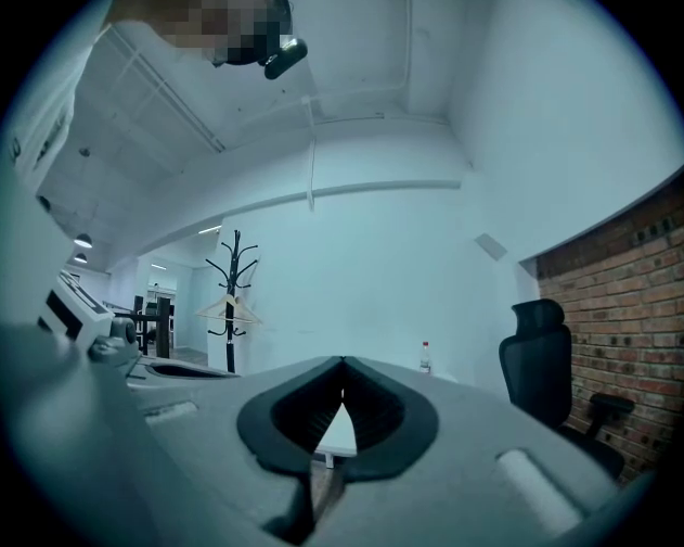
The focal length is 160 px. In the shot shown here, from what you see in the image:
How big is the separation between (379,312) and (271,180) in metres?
1.583

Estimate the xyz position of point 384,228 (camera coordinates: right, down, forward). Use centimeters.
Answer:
(31.7, -33.8, 118.0)

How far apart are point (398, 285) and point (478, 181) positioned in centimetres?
105.9

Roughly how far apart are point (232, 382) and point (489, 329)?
1383 mm

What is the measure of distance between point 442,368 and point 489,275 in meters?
0.741

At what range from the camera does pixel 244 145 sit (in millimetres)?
1761

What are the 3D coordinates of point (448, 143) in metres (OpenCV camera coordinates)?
(1.050, -1.286, 1.191)

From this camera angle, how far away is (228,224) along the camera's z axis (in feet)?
4.977

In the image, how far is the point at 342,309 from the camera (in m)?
1.103

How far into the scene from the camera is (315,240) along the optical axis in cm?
126.2

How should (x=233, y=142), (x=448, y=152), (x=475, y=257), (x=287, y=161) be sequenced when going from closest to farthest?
(x=475, y=257), (x=448, y=152), (x=287, y=161), (x=233, y=142)

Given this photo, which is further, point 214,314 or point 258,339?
point 258,339

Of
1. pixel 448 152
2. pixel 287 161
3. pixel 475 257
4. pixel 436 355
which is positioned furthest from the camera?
pixel 287 161

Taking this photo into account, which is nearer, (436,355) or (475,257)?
(436,355)

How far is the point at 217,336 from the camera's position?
1.256 meters

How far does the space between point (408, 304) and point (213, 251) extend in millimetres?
3919

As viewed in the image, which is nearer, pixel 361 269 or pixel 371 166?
pixel 361 269

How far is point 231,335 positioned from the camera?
38.28 inches

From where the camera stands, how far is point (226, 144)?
70.92 inches

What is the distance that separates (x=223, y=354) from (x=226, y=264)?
847mm

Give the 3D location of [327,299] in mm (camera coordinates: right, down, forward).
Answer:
(-99, 180, 1138)

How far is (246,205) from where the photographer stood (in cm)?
143.4

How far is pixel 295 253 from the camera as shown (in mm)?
1271
